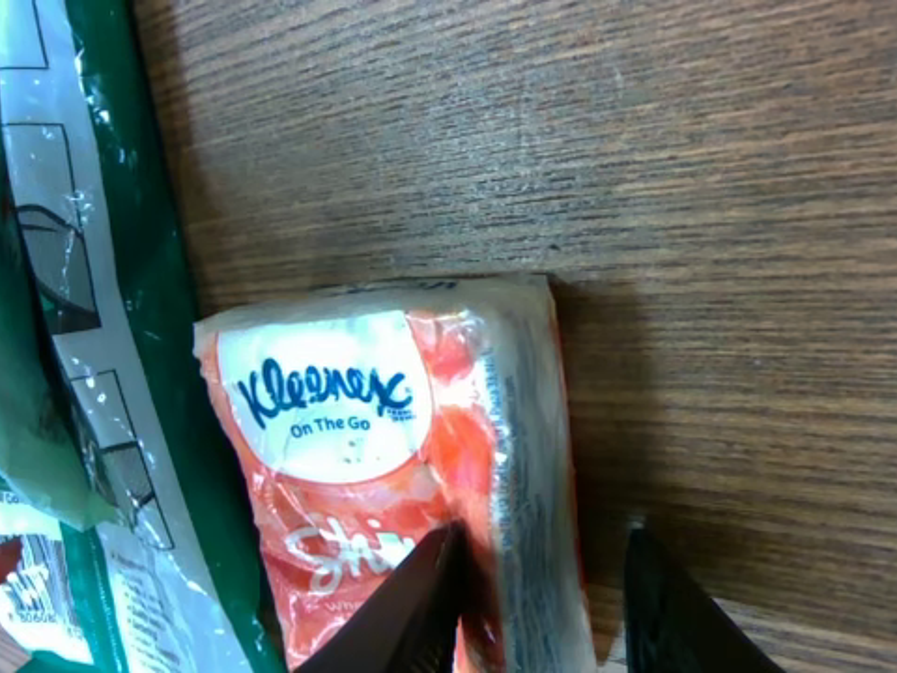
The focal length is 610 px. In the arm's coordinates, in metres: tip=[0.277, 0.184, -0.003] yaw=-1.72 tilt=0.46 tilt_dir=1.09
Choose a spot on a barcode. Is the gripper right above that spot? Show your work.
Barcode: pixel (34, 591)
Spot straight below the gripper: (540, 558)
Error right in the image ≈ -0.168 m
Error up in the image ≈ -0.066 m
Image right, in the arm's axes = (cos(yaw), sin(yaw)) = (cos(-1.72), sin(-1.72)) = (-0.149, -0.989)
Image up, in the arm's axes = (-sin(yaw), cos(yaw)) = (0.989, -0.149)
Move = error right × image right + error up × image up = -0.168 × (-0.149, -0.989) + (-0.066) × (0.989, -0.149) = (-0.040, 0.176) m
Goal = tip + move = (0.277, 0.184) + (-0.040, 0.176) = (0.237, 0.360) m
Distance to move = √((-0.040)² + 0.176²) = 0.180 m
Lined up (within 0.02 m)? 0.180 ≥ 0.02, so no
